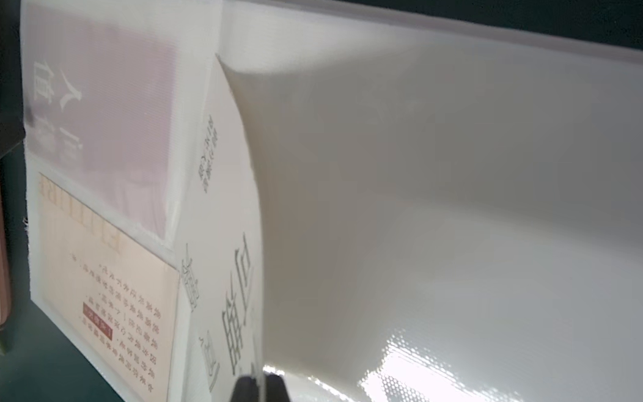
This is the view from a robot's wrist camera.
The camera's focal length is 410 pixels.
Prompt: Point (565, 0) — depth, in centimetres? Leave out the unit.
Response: 11.6

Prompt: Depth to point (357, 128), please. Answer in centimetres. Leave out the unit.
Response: 13.9

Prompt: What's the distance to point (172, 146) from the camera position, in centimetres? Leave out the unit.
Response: 18.8

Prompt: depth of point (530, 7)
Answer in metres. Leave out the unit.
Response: 0.120

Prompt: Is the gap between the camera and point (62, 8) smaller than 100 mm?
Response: no

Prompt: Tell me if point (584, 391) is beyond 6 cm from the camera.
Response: yes

